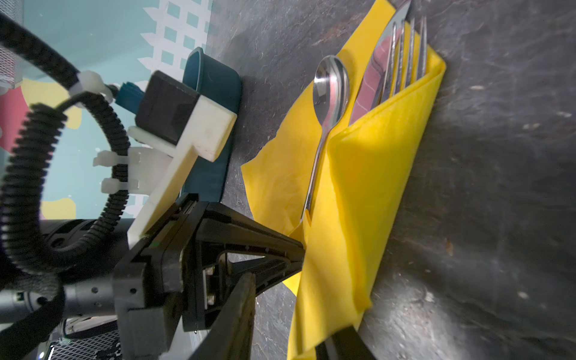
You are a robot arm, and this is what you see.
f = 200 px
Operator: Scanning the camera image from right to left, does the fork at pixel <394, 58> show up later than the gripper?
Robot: No.
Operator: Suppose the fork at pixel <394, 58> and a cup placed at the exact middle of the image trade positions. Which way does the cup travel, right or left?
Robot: Right.
